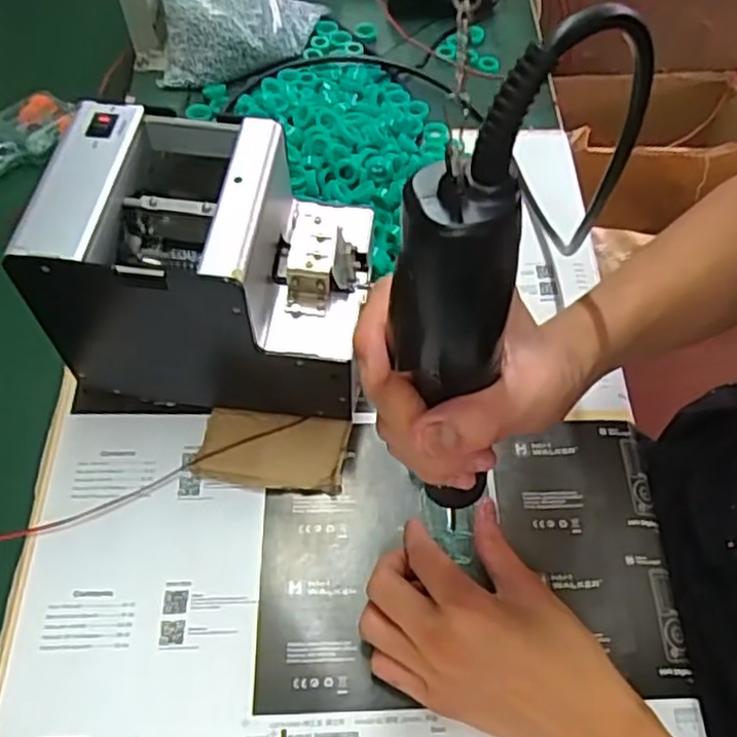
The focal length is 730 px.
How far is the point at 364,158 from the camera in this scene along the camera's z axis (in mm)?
607

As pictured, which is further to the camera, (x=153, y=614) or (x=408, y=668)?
(x=153, y=614)

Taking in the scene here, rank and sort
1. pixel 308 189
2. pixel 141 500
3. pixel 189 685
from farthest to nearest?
pixel 308 189 → pixel 141 500 → pixel 189 685

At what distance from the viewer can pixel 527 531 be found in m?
0.464

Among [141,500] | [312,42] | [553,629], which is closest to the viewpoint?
[553,629]

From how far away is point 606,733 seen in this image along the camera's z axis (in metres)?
0.347

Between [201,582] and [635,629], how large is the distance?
0.263 m

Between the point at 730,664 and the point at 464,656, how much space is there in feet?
0.636

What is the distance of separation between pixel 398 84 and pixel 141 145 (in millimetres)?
319

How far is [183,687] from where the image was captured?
16.19 inches

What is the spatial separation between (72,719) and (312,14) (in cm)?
64.6

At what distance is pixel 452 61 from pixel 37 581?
1.841ft

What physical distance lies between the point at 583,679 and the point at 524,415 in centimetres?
16.2

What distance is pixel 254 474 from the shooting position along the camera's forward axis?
0.475 meters

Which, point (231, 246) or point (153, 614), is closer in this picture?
point (231, 246)

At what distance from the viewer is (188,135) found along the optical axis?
0.449 m

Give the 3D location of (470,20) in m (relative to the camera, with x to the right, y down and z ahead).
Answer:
(0.106, -0.361, 0.756)

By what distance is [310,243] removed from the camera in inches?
17.45

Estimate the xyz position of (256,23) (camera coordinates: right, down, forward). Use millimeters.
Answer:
(-100, -311, 666)

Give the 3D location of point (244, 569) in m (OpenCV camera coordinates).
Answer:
(-0.075, 0.123, 0.446)

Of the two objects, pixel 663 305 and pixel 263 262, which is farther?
pixel 263 262

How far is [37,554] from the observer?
0.448 meters

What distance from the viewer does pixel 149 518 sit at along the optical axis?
463mm
